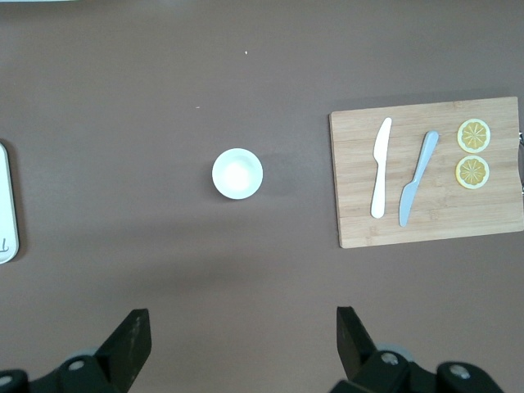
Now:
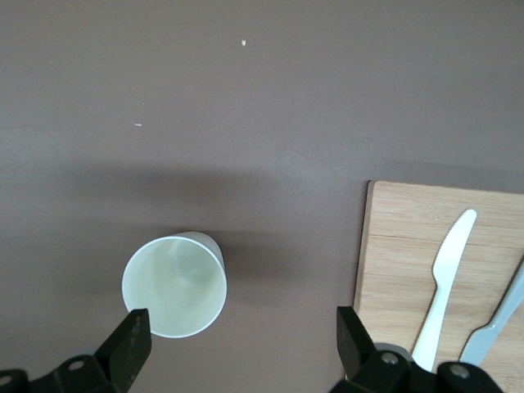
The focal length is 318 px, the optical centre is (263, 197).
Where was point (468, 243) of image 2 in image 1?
[390, 137]
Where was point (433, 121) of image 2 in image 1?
[359, 74]
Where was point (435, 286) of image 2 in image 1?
[377, 165]
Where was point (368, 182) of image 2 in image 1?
[329, 114]
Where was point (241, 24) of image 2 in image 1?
[243, 42]
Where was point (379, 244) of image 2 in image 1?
[341, 146]
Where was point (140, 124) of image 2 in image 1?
[199, 107]
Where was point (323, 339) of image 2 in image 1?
[321, 208]
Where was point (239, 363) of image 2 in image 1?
[276, 230]
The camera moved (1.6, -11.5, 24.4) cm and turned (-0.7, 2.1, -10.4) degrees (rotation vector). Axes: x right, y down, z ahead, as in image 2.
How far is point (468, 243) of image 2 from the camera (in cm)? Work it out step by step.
In image 1: (390, 137)
Lens distortion: small
Corrected for the turn = (390, 137) rotated by (0.7, -2.1, 10.4) degrees = (386, 156)
Disparity in y = 156 - 243 = -87 px
Pixels from centre = 156 - 197 = -41 px
Depth = (focal length · move down - pixels from centre · move ahead) / disparity = (318 · (-11.5) - (-41) · 24.4) / (-87) = (-3657 - (-1000.4)) / (-87) = -2656.6 / (-87) = 30.5 cm
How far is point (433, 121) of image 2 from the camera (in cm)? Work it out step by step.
In image 1: (359, 74)
Lens distortion: small
Corrected for the turn = (359, 74) rotated by (0.7, -2.1, 10.4) degrees = (368, 89)
Disparity in x = 368 - 433 = -65 px
Pixels from centre = 368 - 263 = 105 px
Depth = (focal length · move right - pixels from centre · move ahead) / disparity = (318 · 1.6 - 105 · 24.4) / (-65) = (508.8 - 2562) / (-65) = -2053.2 / (-65) = 31.6 cm
